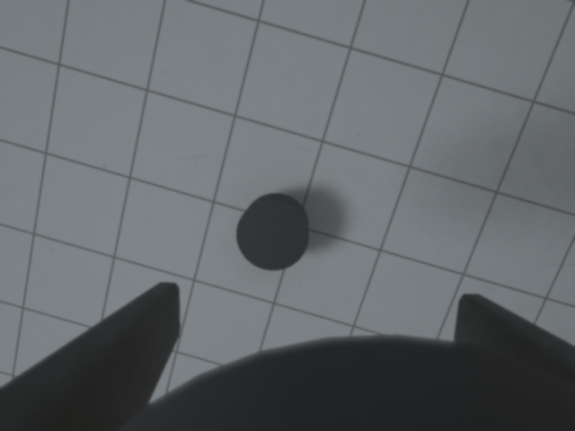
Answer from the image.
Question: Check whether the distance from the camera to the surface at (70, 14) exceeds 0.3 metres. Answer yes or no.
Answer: no

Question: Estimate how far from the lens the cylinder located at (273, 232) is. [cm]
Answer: Roughly 19.8 centimetres from the viewpoint.

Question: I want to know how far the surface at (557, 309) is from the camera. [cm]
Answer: 22.1 centimetres.

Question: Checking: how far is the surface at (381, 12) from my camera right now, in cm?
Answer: I'd say 19.5 centimetres.

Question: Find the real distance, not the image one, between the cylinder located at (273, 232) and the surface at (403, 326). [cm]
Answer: They're about 9.5 centimetres apart.

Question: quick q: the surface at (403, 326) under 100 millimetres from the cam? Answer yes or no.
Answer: no

